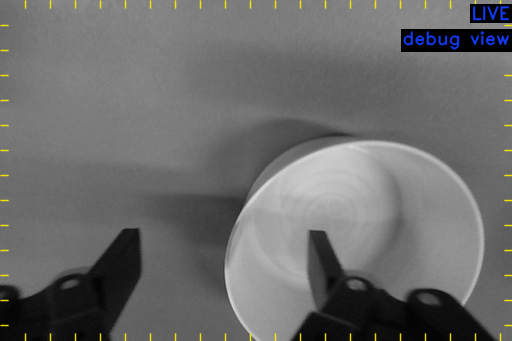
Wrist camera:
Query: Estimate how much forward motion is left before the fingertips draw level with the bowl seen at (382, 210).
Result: 3.2 centimetres
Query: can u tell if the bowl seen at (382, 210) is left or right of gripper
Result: Right
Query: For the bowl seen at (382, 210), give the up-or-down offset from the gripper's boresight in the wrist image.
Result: 1.1 centimetres up
